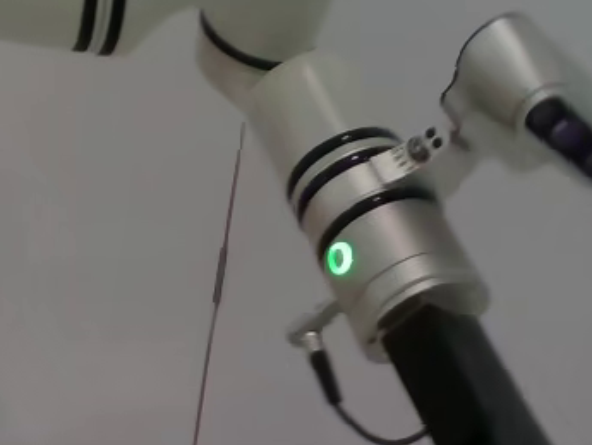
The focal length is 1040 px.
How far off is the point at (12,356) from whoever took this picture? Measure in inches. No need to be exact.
30
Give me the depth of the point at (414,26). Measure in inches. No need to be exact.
32
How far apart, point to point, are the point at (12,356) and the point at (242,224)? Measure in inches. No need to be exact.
8
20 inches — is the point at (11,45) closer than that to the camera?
no
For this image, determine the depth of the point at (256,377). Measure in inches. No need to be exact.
31
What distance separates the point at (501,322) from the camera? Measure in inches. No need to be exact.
33
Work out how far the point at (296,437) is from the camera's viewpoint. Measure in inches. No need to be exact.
32
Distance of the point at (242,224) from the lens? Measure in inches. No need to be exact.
31
